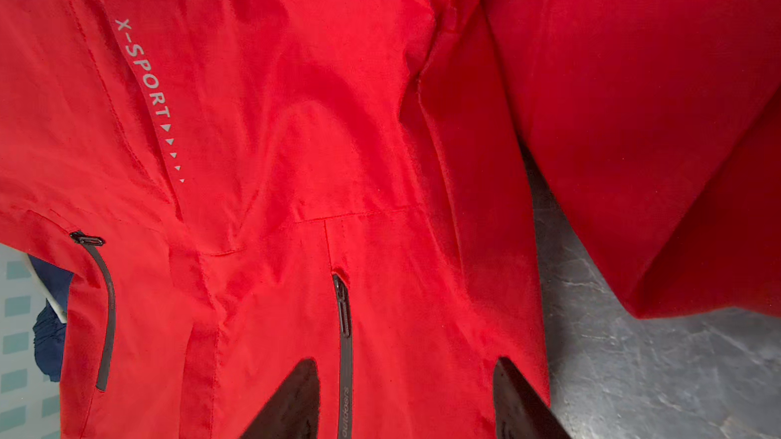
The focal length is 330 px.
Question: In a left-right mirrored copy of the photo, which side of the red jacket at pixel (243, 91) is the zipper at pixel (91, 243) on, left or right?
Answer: Right

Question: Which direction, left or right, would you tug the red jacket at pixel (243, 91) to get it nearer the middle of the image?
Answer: Right

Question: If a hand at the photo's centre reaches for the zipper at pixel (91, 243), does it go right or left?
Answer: Left

